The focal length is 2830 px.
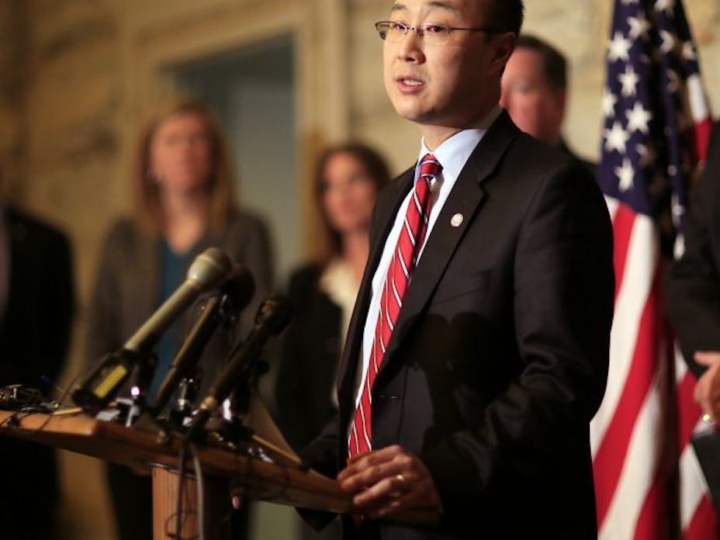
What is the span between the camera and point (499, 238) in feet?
14.6

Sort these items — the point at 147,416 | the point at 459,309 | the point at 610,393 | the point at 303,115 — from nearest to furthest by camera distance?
the point at 147,416 → the point at 459,309 → the point at 610,393 → the point at 303,115

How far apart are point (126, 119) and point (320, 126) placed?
232 cm

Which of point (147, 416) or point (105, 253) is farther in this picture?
point (105, 253)

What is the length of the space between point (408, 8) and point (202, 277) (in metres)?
0.95

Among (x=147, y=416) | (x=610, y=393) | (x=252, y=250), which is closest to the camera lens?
(x=147, y=416)

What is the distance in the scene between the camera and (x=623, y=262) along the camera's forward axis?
7.15m

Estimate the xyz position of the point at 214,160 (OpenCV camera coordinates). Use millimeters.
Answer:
(-472, -354, 9193)

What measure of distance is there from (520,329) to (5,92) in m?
11.2

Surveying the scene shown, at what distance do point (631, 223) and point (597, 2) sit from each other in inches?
78.5

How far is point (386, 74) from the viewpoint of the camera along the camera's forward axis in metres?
4.64

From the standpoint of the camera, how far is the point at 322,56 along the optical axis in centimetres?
1139

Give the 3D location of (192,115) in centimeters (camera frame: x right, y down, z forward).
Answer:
(-54, -50, 922)

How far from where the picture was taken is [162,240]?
916cm

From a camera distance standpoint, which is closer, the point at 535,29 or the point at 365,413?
the point at 365,413

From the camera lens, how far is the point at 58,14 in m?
14.7

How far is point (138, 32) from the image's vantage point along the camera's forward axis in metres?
13.5

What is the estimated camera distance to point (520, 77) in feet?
24.3

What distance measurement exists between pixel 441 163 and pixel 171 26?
8403 mm

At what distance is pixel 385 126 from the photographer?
1073 cm

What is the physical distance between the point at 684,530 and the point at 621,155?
3.37 feet

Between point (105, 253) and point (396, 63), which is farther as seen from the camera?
point (105, 253)

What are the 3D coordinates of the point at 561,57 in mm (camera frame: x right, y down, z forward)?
(540, -569, 7582)
